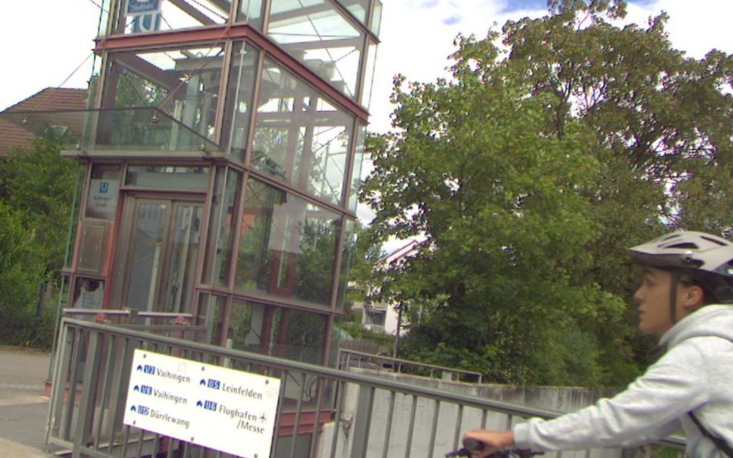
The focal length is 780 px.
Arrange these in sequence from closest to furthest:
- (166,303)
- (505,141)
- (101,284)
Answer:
(166,303) < (101,284) < (505,141)

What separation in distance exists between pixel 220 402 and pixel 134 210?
352 centimetres

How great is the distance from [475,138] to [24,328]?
10.0 metres

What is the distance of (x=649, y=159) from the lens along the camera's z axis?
116ft

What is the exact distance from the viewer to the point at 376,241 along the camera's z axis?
64.5 feet

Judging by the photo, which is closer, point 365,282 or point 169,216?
point 169,216

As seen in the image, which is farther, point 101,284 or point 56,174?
point 56,174

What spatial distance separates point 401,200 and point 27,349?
31.8 ft

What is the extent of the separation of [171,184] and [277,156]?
157 centimetres

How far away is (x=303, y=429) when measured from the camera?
28.8 feet

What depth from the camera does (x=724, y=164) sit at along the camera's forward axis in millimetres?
33222

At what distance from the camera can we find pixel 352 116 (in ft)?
31.2

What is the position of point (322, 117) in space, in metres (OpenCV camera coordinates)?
(-0.59, -1.36, 10.12)

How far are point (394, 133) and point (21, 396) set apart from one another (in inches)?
493

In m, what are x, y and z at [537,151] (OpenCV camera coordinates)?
(3.55, -1.55, 17.70)

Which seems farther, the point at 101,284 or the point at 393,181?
the point at 393,181

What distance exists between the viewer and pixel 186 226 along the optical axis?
29.5ft

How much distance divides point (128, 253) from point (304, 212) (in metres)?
2.02

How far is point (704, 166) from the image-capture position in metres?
31.5

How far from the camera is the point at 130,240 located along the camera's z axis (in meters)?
7.67

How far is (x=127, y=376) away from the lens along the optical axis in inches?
201

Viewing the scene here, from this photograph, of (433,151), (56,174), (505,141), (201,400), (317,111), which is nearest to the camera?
(201,400)

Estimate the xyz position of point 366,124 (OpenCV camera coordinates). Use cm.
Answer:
(-4, -123, 982)
